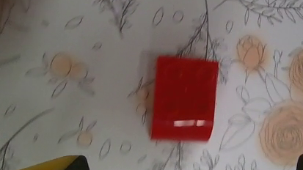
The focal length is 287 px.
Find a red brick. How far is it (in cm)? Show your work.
Pixel: (185, 100)
Endpoints: (181, 141), (187, 57)
Size in pixels = sqrt((187 - 181)**2 + (141 - 57)**2) = 84 px
Physical size ~ 4.5 cm
Depth = focal length * physical size / size in pixels = 287 * 4.5 / 84 = 15.4 cm
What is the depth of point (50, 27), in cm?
15.2
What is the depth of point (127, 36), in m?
0.159
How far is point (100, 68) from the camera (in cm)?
15.7
